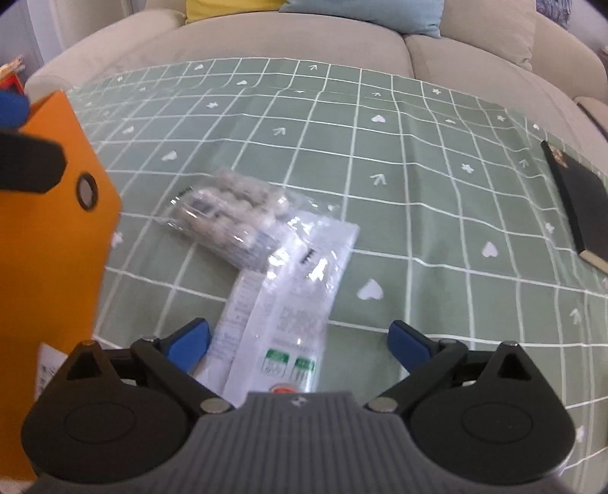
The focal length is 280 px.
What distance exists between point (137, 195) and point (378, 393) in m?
0.23

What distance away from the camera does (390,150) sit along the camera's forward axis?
239 millimetres

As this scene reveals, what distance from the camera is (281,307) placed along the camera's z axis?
0.15 meters

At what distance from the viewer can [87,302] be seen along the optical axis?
14.6 cm

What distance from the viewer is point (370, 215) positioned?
0.20 meters

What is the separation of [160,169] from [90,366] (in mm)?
207

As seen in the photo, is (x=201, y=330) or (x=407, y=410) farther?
(x=201, y=330)

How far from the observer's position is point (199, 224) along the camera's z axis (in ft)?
0.55

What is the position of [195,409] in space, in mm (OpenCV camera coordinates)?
(-23, 34, 53)

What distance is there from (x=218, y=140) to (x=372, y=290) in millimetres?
195

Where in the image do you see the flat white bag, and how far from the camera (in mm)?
(292, 288), 156 mm

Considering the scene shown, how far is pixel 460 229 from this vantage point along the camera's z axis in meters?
0.19

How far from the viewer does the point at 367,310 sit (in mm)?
158

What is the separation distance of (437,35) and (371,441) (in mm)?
829

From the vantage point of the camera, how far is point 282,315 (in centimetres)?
15.1

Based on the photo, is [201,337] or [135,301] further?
[135,301]

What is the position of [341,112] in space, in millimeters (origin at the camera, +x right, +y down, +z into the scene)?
(43, -153, 275)

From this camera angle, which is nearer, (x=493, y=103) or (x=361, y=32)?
(x=493, y=103)
